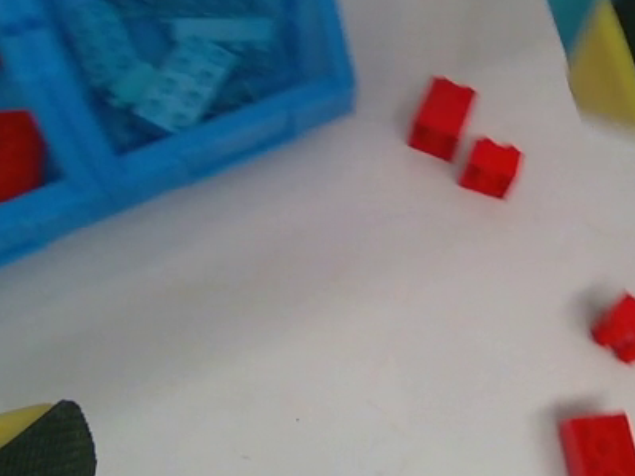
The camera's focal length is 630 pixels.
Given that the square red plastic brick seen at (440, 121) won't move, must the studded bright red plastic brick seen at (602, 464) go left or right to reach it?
left

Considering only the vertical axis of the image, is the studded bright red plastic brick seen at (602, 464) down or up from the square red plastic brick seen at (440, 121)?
down

